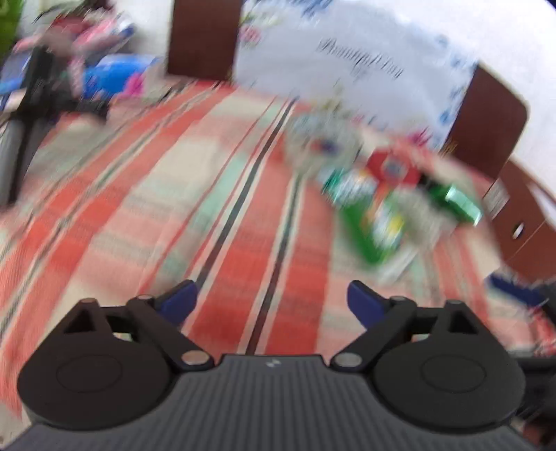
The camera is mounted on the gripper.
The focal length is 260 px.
Question: How much extra distance from the camera does point 406,326 have compared with point 138,405 (centimeters)? Answer in a sentence.
Answer: It's 3.3 centimetres deeper.

Question: Work out how much farther point 233,184 lies from the camera than point 163,269 does. (in centimeters) Tell me briefly.
Answer: 8.7 centimetres behind.

Question: Which is further off, point 327,79 or point 291,343? Tell me briefly.
Answer: Point 327,79, I'd say.

Question: i need the depth for point 389,222
(in centimeters) Tell me briefly.
Answer: About 22.3 centimetres from the camera.

Question: Using depth, how far is point 406,326 from point 138,405 (centimeters)? Tell me briefly.
Answer: Close to 7.9 centimetres.

Question: Using depth, how far is point 233,184 from point 291,343 (centimeters)? Tell me briefly.
Answer: About 16.8 centimetres.

